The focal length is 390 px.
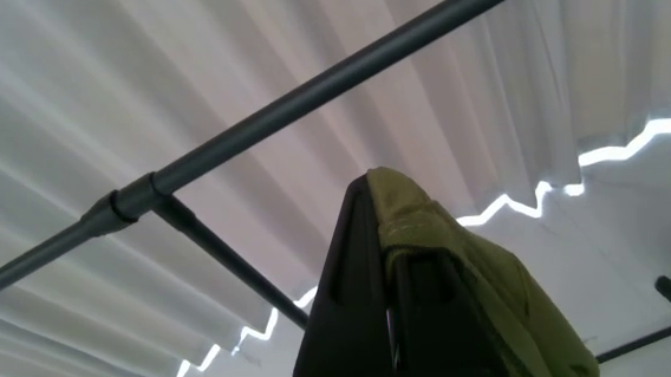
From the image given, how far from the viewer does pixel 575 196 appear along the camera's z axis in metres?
1.363

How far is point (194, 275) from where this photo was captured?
1.394 m

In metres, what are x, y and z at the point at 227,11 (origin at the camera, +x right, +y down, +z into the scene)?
(-0.252, -0.418, 0.903)

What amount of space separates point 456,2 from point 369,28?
756 millimetres

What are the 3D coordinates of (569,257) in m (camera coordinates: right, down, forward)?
(0.782, 0.228, 1.230)

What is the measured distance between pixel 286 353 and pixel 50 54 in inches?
49.26

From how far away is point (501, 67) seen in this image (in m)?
1.085

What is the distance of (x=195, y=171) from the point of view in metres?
0.367

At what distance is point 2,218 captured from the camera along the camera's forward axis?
1082mm

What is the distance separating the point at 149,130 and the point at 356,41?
0.604 metres

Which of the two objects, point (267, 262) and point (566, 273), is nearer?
point (566, 273)

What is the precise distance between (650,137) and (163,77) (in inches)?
64.22

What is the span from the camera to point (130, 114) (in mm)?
996

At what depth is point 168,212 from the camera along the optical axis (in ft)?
1.286

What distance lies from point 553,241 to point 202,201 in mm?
1193

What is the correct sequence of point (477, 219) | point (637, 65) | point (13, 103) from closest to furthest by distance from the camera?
point (13, 103)
point (637, 65)
point (477, 219)

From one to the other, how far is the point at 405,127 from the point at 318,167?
30.7 centimetres

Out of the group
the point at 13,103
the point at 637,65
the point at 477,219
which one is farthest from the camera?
the point at 477,219

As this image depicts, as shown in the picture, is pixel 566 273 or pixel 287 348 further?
pixel 287 348

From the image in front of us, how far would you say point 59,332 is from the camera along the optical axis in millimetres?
1384

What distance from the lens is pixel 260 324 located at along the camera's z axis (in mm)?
1628

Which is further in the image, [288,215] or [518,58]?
[288,215]

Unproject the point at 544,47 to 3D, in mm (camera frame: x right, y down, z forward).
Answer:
(589, -396, 1053)
